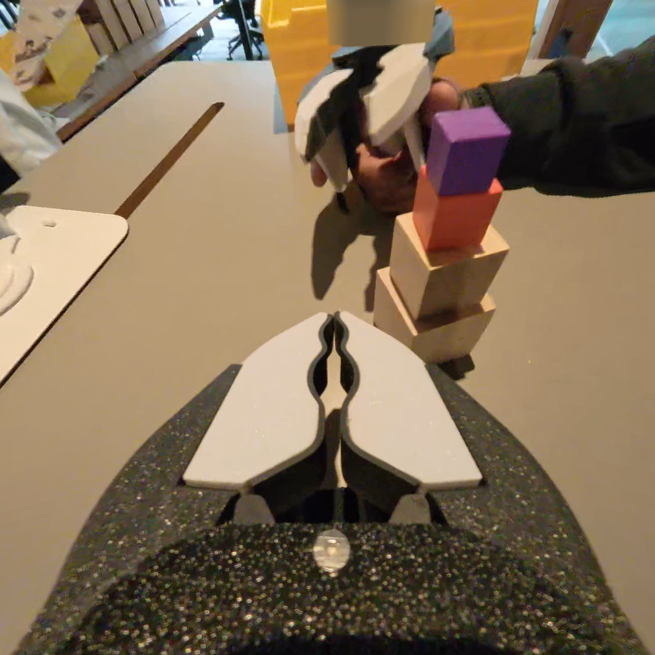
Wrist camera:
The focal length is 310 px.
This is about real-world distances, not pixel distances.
The Euclidean distance from the spot at pixel [102, 89] to the spot at pixel [535, 298] measures 2.24 m.
The Euclidean distance from the spot at pixel [87, 110] to the spot at pixel [333, 393] measures 2.03 m.
The Euclidean distance from the spot at pixel [249, 619] to the spot at pixel [541, 279] measures 0.27 m.
